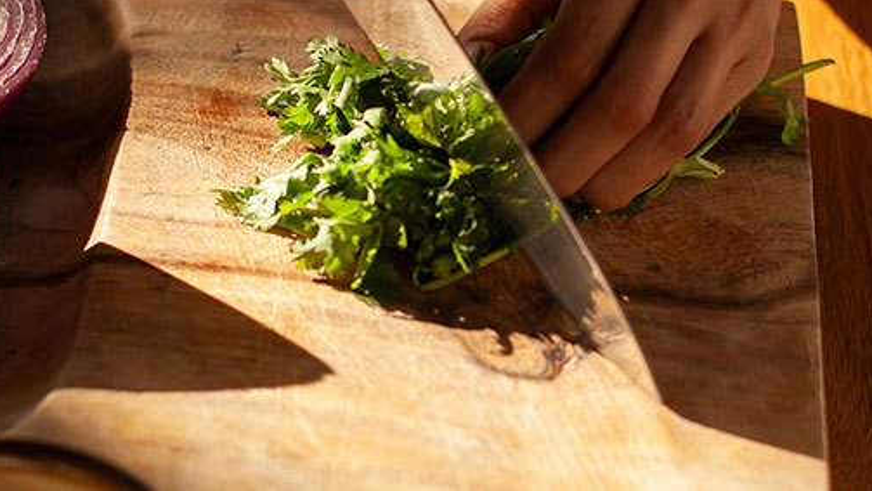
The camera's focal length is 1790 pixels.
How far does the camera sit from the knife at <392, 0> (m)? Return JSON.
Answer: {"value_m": 0.563}
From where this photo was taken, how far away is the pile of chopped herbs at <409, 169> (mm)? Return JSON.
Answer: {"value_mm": 547}
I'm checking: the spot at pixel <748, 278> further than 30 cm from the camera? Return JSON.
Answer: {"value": true}
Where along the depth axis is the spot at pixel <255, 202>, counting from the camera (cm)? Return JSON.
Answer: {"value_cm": 56.6}
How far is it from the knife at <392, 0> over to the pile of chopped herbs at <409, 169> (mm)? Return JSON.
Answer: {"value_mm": 55}
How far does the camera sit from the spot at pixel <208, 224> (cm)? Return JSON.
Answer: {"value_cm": 56.9}
